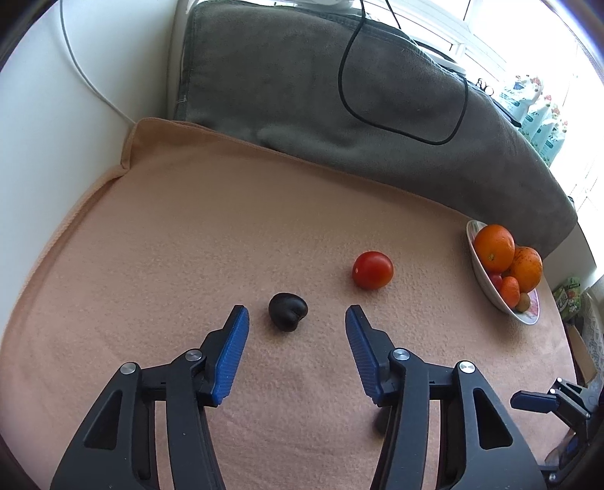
closer: the small dark fruit near (x=287, y=312) or the point at (x=251, y=200): the small dark fruit near (x=287, y=312)
viewer distance to the point at (x=152, y=310): 12 cm
range to the bowl near (x=479, y=271): 21 cm
viewer distance to the grey cushion near (x=302, y=83): 20 cm
the red tomato near (x=372, y=270) distance from lens: 17 cm
the point at (x=487, y=310) depth estimate: 20 cm
the point at (x=263, y=136) vs the point at (x=393, y=115) closest: the point at (x=393, y=115)
camera depth of the point at (x=469, y=252): 26 cm
